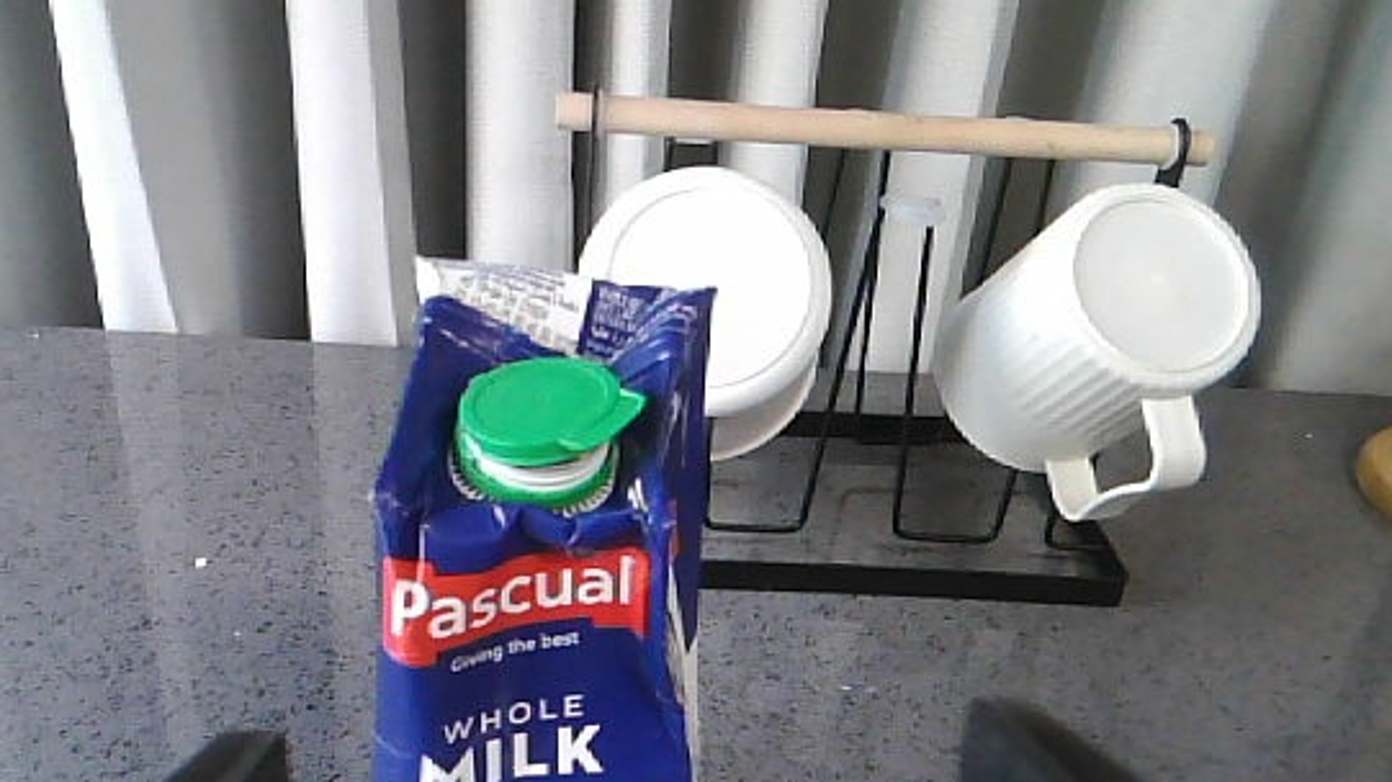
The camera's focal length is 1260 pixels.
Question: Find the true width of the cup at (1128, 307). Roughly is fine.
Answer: around 11 cm

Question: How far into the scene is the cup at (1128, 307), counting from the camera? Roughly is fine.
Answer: around 42 cm

